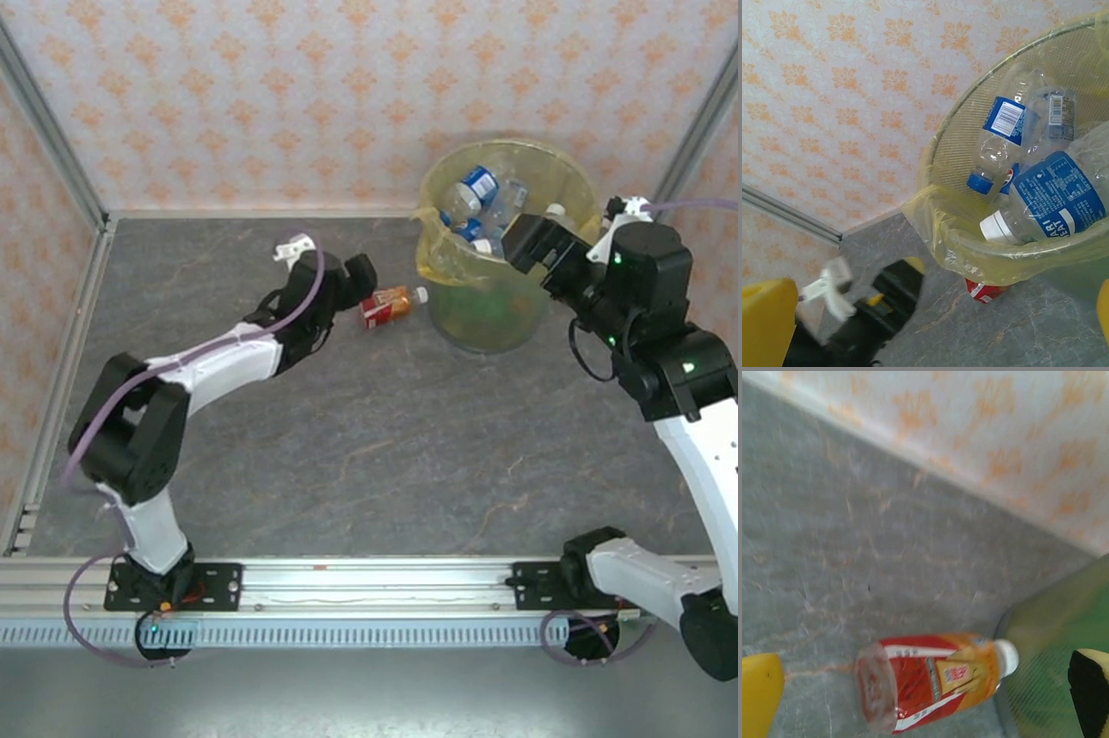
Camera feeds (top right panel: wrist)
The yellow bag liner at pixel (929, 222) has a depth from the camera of 288 mm.
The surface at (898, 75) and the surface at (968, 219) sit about 366 mm from each other.
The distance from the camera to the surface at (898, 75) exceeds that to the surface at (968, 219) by 262 mm.
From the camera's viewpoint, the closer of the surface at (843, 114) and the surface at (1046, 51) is the surface at (1046, 51).
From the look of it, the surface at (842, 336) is 348 mm from the camera.
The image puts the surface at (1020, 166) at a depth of 316 mm.
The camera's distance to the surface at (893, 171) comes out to 773 mm.
